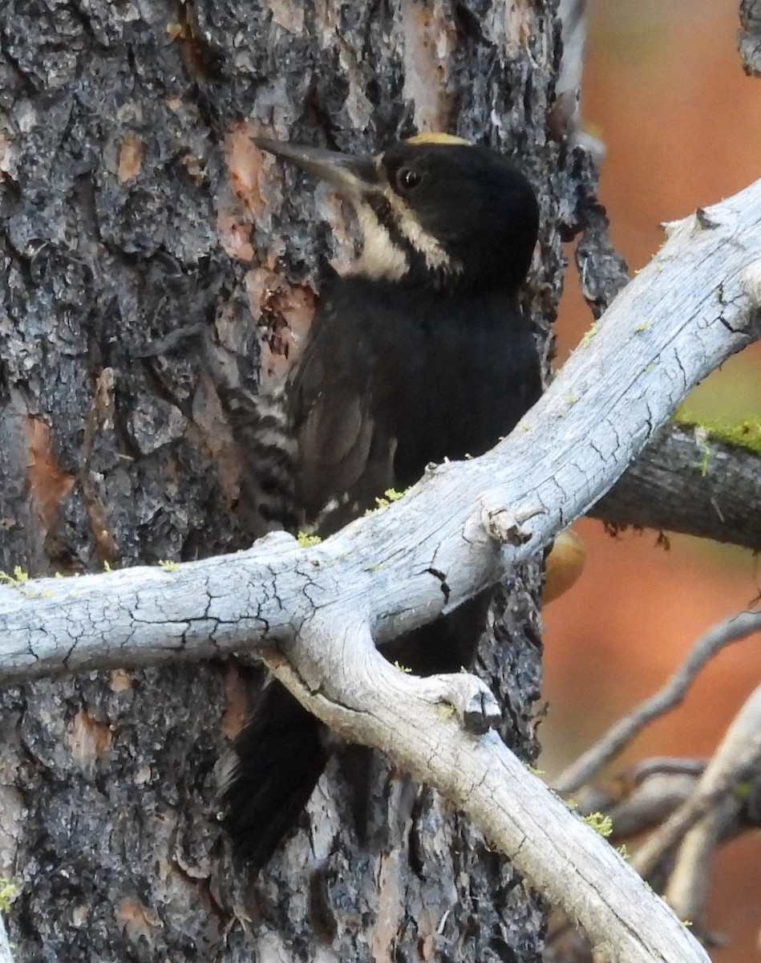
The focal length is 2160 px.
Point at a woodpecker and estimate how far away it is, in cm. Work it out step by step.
Location: (385, 400)
Edges: (252, 863), (460, 140)
Span in pixels = √((460 - 252)² + (863 - 140)²) = 752 px
True span ≈ 18.5 cm
Distance = focal length · true span / span in pixels = 2160 · 18.5 / 752 = 53.1 cm
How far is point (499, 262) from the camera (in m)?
0.55
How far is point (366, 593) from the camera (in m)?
0.40
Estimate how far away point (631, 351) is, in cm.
45.2
